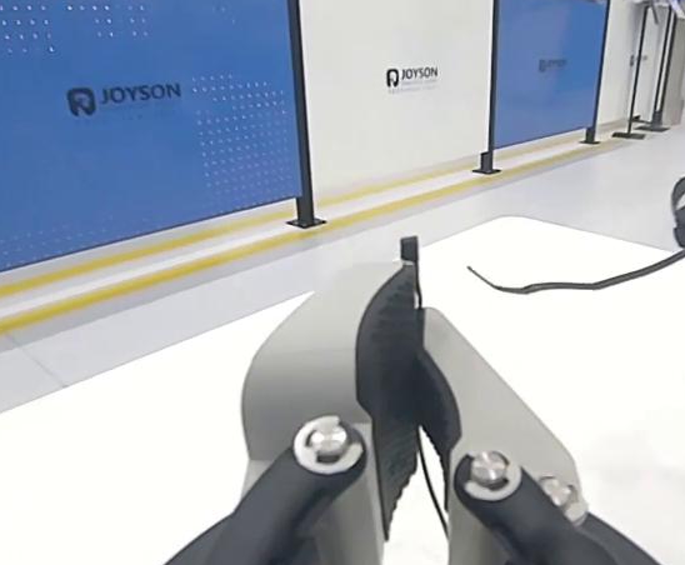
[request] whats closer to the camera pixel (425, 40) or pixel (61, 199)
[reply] pixel (61, 199)
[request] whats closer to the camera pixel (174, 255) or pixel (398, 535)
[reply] pixel (398, 535)
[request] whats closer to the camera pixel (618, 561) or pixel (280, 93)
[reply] pixel (618, 561)
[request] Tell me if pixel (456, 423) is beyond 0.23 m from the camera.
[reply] no
